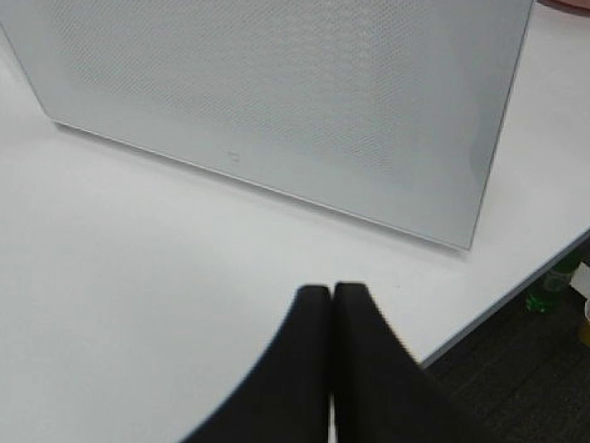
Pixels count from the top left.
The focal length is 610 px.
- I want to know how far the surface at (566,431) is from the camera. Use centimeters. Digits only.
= 107.5
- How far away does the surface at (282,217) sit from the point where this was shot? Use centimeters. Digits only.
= 45.1
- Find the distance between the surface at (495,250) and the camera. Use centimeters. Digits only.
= 42.1
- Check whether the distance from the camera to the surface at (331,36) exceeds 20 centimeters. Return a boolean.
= true
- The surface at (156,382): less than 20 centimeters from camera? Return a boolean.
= false
